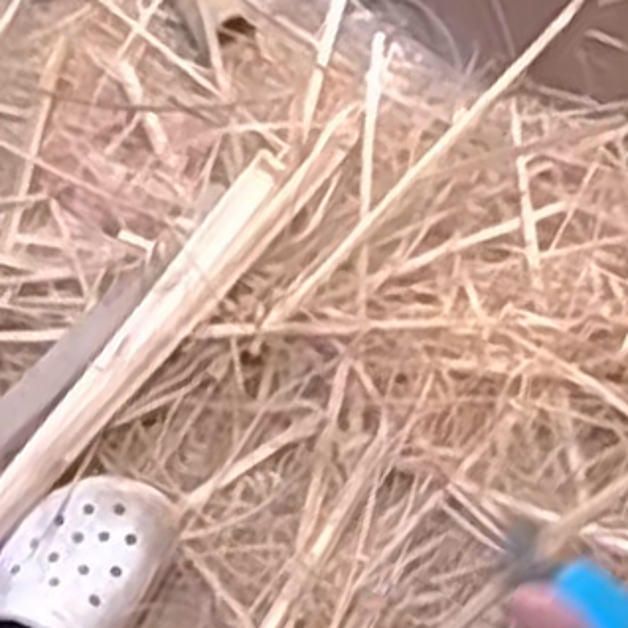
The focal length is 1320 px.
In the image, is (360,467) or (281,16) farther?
(281,16)

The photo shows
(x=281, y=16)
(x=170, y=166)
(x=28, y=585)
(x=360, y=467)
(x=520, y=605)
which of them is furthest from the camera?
(x=281, y=16)

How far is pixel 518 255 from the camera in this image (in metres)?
0.99

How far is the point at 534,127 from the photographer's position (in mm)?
1070

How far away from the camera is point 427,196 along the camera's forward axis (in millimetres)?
1052

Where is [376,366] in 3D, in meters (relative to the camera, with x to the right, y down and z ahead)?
(0.045, 0.038, 0.960)

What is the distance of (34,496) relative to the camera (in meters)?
0.89

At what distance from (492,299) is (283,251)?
6.20 inches

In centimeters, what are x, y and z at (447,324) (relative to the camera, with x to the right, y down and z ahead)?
(9.4, 0.9, 95.1)

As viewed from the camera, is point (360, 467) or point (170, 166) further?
point (170, 166)

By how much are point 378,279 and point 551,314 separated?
129 mm

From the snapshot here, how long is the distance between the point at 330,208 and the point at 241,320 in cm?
10.7

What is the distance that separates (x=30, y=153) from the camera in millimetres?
1127

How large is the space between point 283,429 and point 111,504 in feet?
0.51

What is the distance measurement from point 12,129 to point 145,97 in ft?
0.38

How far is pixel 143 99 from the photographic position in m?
1.14

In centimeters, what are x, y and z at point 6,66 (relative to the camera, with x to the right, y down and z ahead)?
(-26.5, -21.1, 116.2)

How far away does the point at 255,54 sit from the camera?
119.1 cm

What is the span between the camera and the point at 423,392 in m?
0.95

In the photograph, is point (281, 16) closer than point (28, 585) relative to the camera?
No

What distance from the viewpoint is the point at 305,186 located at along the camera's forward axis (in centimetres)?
99.6

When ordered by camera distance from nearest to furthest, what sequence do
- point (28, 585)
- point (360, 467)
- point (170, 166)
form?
point (28, 585), point (360, 467), point (170, 166)

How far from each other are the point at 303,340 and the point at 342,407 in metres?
0.07
